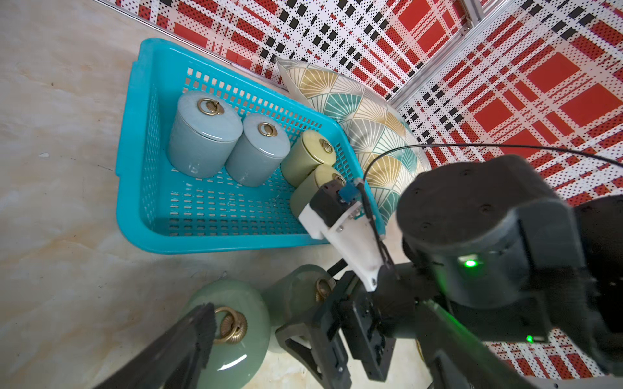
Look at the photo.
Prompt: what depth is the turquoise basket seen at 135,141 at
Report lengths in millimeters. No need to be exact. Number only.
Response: 190

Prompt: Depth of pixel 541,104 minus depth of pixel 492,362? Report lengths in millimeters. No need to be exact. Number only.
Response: 514

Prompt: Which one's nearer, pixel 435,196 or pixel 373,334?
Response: pixel 435,196

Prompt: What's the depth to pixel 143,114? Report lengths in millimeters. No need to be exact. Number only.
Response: 206

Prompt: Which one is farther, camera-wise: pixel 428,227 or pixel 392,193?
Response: pixel 392,193

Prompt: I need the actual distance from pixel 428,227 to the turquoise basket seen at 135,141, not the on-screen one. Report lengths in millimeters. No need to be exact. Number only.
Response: 238

